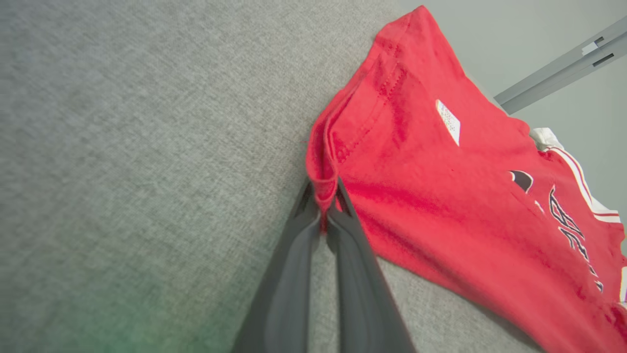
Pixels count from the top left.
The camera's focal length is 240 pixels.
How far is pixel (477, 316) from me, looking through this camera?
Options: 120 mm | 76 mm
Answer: 120 mm
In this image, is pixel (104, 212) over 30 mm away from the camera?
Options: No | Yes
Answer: Yes
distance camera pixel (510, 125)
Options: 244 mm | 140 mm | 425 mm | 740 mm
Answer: 244 mm
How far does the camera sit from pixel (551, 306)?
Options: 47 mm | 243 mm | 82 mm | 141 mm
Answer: 141 mm
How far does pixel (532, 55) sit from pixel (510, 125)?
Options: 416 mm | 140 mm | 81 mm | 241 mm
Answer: 416 mm
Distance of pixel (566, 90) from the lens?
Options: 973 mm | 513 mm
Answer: 513 mm
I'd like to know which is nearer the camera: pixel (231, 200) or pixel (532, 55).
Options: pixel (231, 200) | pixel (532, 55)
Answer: pixel (231, 200)
